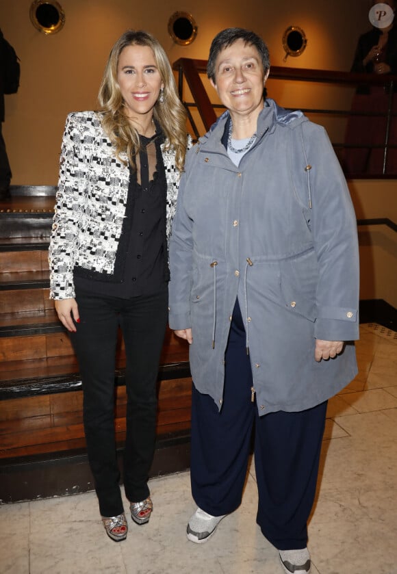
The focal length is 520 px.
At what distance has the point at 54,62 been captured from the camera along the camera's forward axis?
6.23 m

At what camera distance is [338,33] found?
24.6 feet

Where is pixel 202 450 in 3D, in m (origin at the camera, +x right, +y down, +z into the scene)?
(0.02, 0.65, 2.08)

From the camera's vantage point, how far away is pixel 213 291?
5.83 ft

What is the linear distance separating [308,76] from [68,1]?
3.66 metres

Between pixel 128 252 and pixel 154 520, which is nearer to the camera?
pixel 128 252

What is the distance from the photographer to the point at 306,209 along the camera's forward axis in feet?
5.32

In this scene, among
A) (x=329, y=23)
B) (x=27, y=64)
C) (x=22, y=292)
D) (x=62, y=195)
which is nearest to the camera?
(x=62, y=195)

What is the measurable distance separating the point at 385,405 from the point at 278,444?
1722 millimetres

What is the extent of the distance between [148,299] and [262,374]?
0.51m

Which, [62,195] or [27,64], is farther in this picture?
[27,64]

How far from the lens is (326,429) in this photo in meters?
3.00

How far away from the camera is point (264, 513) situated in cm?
199

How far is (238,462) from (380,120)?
4375 millimetres

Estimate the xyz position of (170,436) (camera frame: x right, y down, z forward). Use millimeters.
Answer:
(-138, 727, 2545)

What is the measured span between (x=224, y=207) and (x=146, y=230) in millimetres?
323

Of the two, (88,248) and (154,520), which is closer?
(88,248)

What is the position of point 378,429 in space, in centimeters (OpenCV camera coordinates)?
(104, 82, 301)

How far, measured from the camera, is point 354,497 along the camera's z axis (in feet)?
7.84

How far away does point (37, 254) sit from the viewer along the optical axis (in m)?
3.51

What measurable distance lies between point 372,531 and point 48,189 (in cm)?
519

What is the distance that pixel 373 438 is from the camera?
115 inches

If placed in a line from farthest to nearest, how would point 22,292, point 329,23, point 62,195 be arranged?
1. point 329,23
2. point 22,292
3. point 62,195
